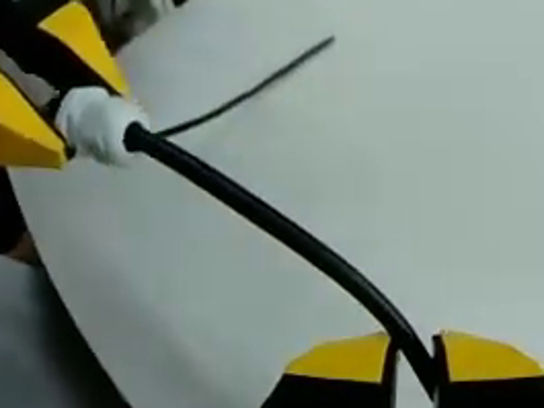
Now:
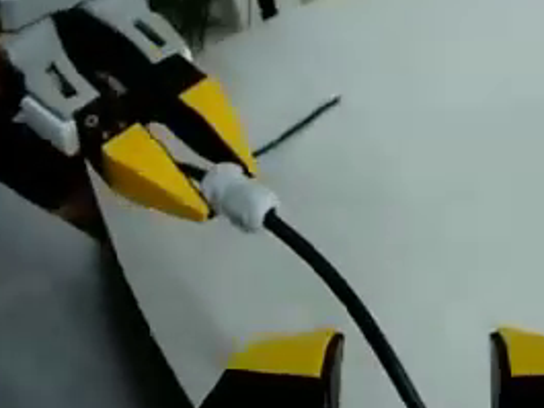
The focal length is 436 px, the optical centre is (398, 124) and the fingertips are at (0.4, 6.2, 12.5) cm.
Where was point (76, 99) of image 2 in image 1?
out of view
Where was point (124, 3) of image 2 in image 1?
out of view
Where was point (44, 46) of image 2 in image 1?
out of view
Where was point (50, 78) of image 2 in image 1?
out of view
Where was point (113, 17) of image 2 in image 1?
out of view
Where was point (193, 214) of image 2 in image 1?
[52, 158]
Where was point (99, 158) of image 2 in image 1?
out of view
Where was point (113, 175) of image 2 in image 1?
out of view
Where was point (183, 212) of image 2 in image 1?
[42, 159]
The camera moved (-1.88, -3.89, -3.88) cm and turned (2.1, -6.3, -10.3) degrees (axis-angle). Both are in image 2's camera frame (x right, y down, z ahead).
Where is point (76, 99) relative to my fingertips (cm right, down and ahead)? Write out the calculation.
Match in image 1: out of view, so can't triangulate
Depth ≈ 14.5 cm
Right of the camera ≈ -13.4 cm
Down from the camera ≈ -1.1 cm
From the fingertips = (right, down, depth) − fingertips = (-13.4, -1.1, 14.5) − (0.4, 6.2, 12.5) = (-13.8, -7.3, 2.0) cm
Between the fingers? no
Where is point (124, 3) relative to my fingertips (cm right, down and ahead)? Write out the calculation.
Match in image 1: out of view, so can't triangulate
Depth ≈ 18.4 cm
Right of the camera ≈ -14.0 cm
Down from the camera ≈ -6.2 cm
From the fingertips = (right, down, depth) − fingertips = (-14.0, -6.2, 18.4) − (0.4, 6.2, 12.5) = (-14.4, -12.4, 5.9) cm
Between the fingers? no
